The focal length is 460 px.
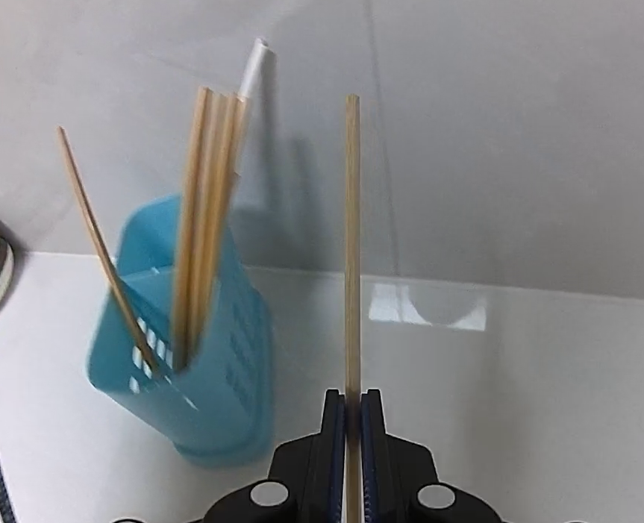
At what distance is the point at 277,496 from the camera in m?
0.077

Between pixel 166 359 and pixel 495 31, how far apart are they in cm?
31.9

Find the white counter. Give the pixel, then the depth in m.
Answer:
(604,404), 0.292 m

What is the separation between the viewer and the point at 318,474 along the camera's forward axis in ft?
0.287

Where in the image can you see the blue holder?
(195, 360)

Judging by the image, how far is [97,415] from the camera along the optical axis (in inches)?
14.73

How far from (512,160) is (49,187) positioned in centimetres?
45.6

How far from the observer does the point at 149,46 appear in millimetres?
287

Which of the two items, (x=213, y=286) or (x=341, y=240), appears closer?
(x=213, y=286)

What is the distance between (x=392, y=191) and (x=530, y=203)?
103 millimetres

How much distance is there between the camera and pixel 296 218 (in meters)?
0.386

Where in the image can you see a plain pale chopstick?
(351,254)

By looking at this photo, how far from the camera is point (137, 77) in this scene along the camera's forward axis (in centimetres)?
31.0

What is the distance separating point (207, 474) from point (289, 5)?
13.13 inches

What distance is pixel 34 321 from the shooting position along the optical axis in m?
0.474

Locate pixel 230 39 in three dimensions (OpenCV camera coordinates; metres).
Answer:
(-0.061, -0.145, 0.272)

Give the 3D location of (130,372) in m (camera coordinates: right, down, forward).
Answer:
(-0.131, 0.073, 0.285)

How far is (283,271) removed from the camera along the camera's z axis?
0.443m

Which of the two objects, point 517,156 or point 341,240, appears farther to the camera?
point 341,240

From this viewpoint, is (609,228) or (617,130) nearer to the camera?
(617,130)
